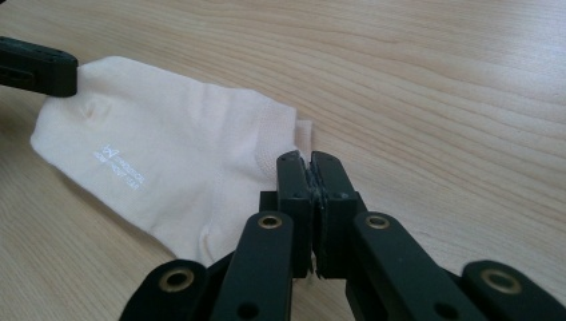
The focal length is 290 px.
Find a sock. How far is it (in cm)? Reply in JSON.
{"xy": [167, 142], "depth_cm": 14.9}
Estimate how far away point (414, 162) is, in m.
0.141
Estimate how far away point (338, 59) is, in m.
0.189
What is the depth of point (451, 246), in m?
0.118
